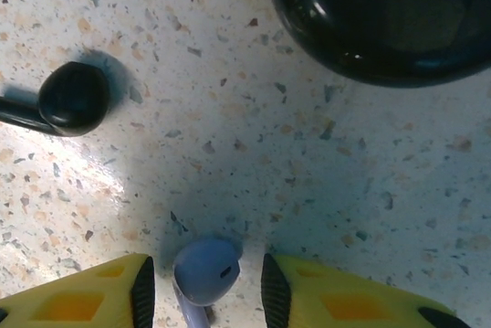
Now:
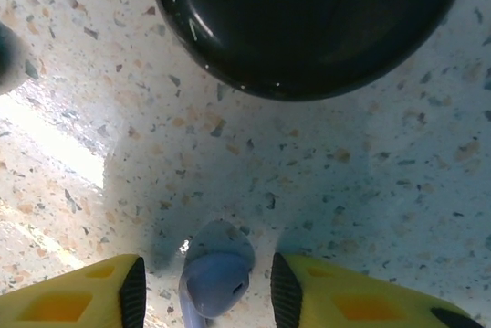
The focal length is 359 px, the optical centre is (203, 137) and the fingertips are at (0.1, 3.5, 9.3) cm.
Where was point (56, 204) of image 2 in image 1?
[161, 227]
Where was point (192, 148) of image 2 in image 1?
[301, 154]
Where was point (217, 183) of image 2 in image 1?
[330, 188]
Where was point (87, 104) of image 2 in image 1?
[191, 122]
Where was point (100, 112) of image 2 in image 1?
[205, 129]
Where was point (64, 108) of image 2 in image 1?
[168, 128]
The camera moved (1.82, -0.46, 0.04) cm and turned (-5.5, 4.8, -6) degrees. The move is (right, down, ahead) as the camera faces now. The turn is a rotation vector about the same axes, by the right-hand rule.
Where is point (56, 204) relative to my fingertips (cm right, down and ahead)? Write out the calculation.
In image 1: (161, 227)
Lens distortion: small
Without the rotation = (161, 227) rotated by (5.5, -4.8, 6) degrees = (124, 186)
Disparity in x = 124 - 56 = 68 px
Pixels from centre = 124 - 203 = -79 px
Depth = (focal length * move right - pixels from centre * move ahead) / disparity = (359 * 1.82 - (-79) * 0.04) / 68 = (653.38 - (-3.16)) / 68 = 656.54 / 68 = 9.7 cm
Right of the camera = (x - centre x) * depth / focal length = (56 - 203) * 9.7 / 359 = -4.0 cm
Down from the camera = (y - centre y) * depth / focal length = (204 - 137) * 9.7 / 359 = 1.8 cm
Offset = (right, down, depth) - fingertips = (-4.0, 1.8, 9.7) - (0.1, 3.5, 9.3) = (-4.1, -1.7, 0.4) cm
Would closing now pinch that exact spot? maybe
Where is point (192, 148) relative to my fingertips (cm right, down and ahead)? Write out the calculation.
In image 1: (301, 154)
Lens distortion: small
Without the rotation = (301, 154) rotated by (5.5, -4.8, 6) degrees = (269, 128)
Disparity in x = 269 - 192 = 77 px
Pixels from centre = 269 - 203 = 66 px
Depth = (focal length * move right - pixels from centre * move ahead) / disparity = (359 * 1.82 - 66 * 0.04) / 77 = (653.38 - 2.64) / 77 = 650.74 / 77 = 8.5 cm
Right of the camera = (x - centre x) * depth / focal length = (192 - 203) * 8.5 / 359 = -0.3 cm
Down from the camera = (y - centre y) * depth / focal length = (148 - 137) * 8.5 / 359 = 0.3 cm
Offset = (right, down, depth) - fingertips = (-0.3, 0.3, 8.5) - (0.1, 3.5, 9.3) = (-0.4, -3.2, -0.8) cm
Would closing now pinch that exact spot? no
